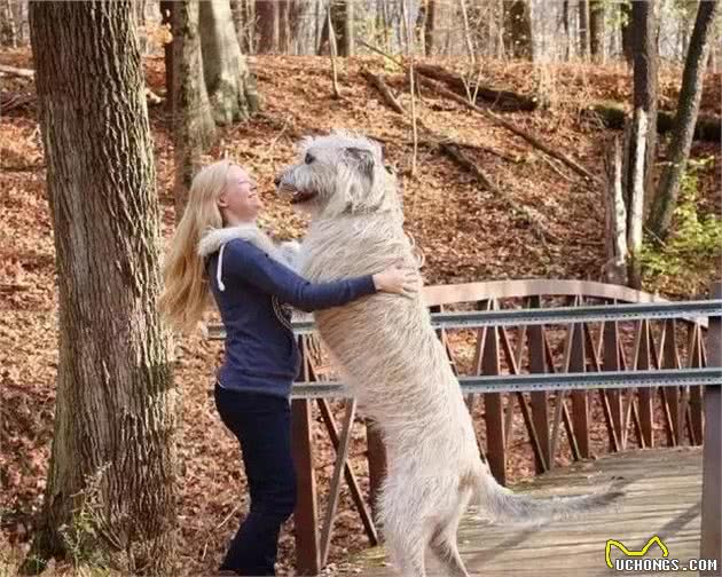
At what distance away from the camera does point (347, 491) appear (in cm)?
845

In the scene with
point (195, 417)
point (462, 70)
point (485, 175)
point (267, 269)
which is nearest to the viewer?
point (267, 269)

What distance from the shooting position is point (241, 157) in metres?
14.1

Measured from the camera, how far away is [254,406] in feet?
13.0

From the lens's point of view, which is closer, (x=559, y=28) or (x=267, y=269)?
(x=267, y=269)

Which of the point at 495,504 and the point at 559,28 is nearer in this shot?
the point at 495,504

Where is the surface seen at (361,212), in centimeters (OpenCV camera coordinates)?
(0, -27, 394)

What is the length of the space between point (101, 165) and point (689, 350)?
6.70 m

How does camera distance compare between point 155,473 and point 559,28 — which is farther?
point 559,28

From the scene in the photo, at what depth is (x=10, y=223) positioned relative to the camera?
11523 mm

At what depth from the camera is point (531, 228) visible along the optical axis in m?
15.0

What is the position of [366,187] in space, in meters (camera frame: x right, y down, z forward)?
(0.02, -0.36, 3.95)

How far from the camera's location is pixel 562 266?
14.4 meters

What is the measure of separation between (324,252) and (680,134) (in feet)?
40.2

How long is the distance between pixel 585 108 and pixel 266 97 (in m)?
5.43

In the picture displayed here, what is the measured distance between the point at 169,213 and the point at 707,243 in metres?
7.30

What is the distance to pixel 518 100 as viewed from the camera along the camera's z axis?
60.1 feet

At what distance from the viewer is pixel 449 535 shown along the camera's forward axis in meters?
4.06

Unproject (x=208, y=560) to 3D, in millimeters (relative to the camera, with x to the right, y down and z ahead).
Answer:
(-909, 1618, 6645)

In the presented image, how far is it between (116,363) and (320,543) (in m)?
1.26

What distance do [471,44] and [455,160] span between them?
3.96 m

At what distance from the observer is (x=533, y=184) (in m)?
16.1

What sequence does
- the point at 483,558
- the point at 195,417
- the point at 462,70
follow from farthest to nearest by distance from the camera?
the point at 462,70 → the point at 195,417 → the point at 483,558
